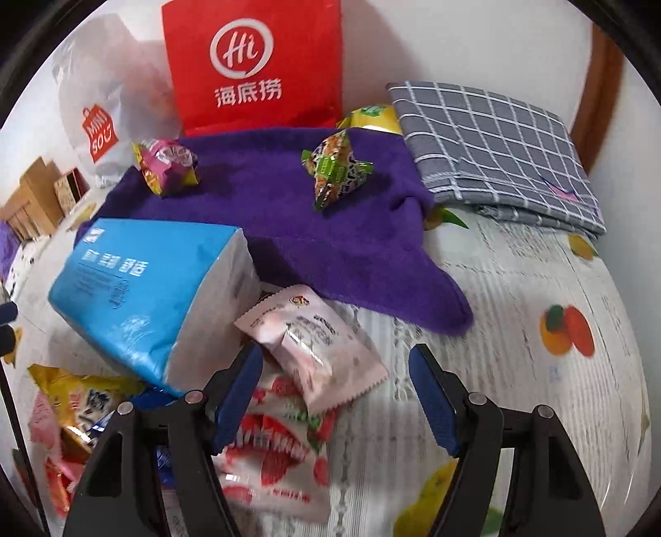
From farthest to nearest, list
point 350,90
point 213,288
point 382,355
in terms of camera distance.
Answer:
point 350,90 > point 382,355 > point 213,288

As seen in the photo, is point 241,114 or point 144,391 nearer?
point 144,391

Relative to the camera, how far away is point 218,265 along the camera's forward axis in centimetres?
11.1

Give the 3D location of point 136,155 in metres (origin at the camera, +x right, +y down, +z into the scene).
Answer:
(-0.228, -0.144, 0.200)

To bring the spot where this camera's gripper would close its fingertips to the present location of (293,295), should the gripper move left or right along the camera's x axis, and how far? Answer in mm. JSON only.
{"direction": "left", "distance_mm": 26}

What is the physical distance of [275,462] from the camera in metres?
0.086

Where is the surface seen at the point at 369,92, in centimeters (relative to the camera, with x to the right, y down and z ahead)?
(5.3, -29.3, 31.5)

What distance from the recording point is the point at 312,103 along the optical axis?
25.3 centimetres

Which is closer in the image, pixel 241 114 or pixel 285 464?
pixel 285 464

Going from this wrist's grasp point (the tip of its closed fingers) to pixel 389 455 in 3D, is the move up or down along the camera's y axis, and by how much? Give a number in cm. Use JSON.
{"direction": "down", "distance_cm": 5.1}

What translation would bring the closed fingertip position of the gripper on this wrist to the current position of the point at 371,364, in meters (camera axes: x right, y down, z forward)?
(0.018, 0.009, 0.005)

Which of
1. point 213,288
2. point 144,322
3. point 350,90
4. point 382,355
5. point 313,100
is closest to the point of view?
point 144,322

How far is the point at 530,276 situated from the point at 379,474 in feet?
0.642

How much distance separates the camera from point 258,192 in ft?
0.768

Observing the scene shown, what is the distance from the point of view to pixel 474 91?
0.259 meters

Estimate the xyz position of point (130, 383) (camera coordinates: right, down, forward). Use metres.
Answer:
(-0.119, 0.059, 0.104)

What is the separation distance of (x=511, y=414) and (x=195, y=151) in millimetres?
415

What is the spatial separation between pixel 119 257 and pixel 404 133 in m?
0.289

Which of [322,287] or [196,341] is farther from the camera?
[322,287]

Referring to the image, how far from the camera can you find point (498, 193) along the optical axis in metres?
0.200

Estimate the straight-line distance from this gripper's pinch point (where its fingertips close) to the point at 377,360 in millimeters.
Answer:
25

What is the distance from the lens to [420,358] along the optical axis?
0.320 ft

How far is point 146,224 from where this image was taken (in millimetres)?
124

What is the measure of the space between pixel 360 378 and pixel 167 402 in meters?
0.103

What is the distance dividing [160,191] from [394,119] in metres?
0.292

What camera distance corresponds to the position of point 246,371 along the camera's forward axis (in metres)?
0.093

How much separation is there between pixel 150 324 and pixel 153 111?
0.366m
